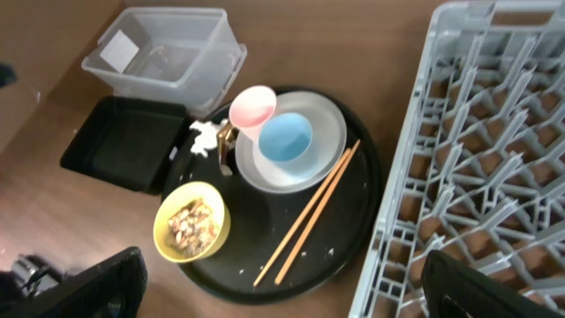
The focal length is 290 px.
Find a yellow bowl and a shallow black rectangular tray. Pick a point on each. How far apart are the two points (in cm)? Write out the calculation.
Yellow bowl: at (195, 190), depth ~ 46.3 cm
Shallow black rectangular tray: at (134, 129), depth ~ 63.0 cm
Offset in the image plane ~ 21.8 cm
Depth offset = 63.0 - 46.3 = 16.7 cm
Distance = sqrt(offset in the image plane**2 + depth offset**2) = sqrt(21.8**2 + 16.7**2) = 27.5 cm
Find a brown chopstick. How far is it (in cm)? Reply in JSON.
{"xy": [311, 224], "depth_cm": 40.7}
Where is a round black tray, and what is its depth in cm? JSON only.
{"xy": [263, 212], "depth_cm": 44.5}
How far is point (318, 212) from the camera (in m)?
0.412
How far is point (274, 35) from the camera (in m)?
0.631
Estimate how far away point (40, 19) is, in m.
0.785
